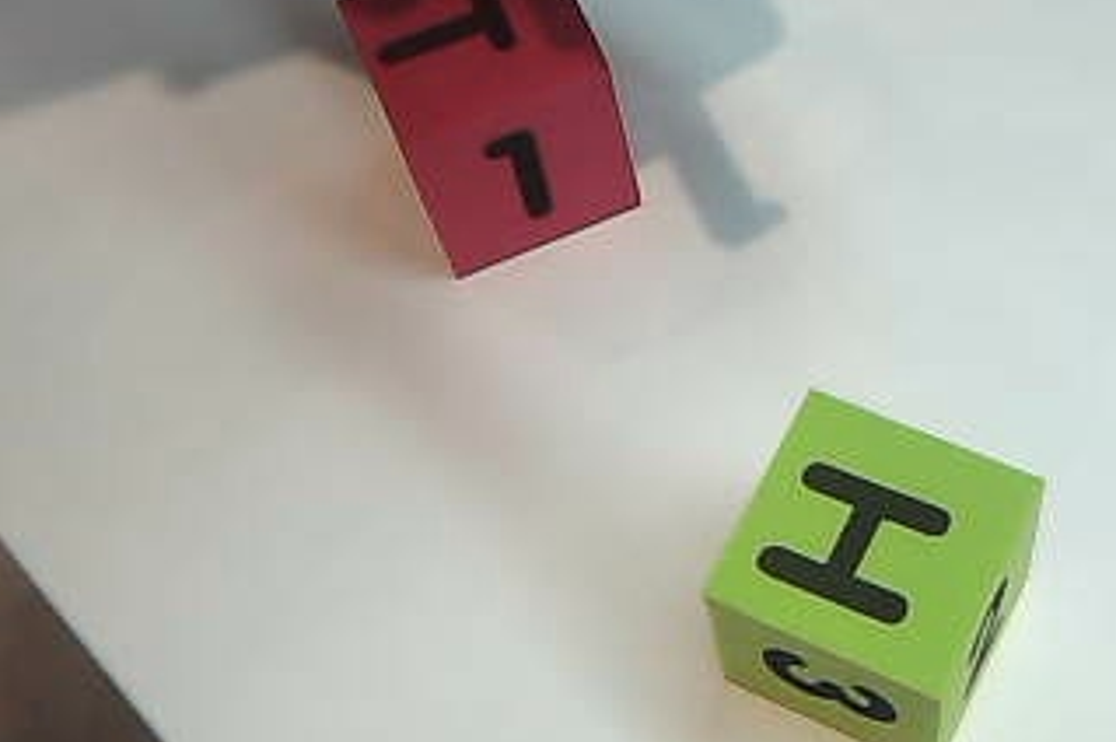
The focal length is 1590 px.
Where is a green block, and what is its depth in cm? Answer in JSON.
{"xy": [869, 579], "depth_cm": 30.2}
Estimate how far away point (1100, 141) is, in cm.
40.0
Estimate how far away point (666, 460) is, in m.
0.37
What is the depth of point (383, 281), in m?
0.40
